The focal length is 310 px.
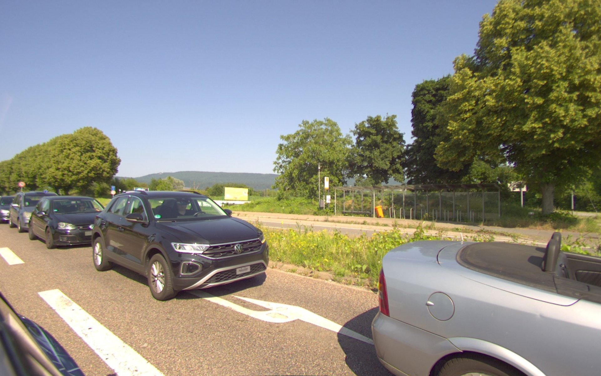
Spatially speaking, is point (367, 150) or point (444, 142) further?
point (367, 150)

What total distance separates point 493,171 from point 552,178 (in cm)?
1633

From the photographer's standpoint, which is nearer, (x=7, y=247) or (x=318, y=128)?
(x=7, y=247)

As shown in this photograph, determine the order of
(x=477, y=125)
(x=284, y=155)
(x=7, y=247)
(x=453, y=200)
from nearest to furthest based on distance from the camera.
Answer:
(x=7, y=247)
(x=477, y=125)
(x=453, y=200)
(x=284, y=155)

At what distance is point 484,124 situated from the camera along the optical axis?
1896 cm

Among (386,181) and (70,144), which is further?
(70,144)

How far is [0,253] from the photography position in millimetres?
8054

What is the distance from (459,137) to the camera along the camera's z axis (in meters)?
19.1

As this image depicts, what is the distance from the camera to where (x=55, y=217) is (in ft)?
29.1

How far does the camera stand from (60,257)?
754 cm

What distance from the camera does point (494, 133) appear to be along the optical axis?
676 inches

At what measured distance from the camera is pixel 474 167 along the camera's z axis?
30670mm

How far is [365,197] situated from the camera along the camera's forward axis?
32.6 meters

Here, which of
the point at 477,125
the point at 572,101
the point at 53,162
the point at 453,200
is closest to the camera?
the point at 572,101

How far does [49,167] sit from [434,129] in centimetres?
7834

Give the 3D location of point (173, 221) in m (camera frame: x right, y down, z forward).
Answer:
(-2.36, 0.64, 6.04)

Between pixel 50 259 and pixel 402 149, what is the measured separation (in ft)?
96.2

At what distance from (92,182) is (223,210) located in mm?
79430

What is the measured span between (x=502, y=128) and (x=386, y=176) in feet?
52.5

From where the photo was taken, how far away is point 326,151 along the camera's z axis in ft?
109

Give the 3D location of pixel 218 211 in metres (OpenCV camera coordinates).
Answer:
(-1.47, 0.46, 5.94)

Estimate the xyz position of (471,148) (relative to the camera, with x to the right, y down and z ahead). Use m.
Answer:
(10.80, -2.29, 19.18)

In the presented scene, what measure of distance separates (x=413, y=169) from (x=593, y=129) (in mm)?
22413
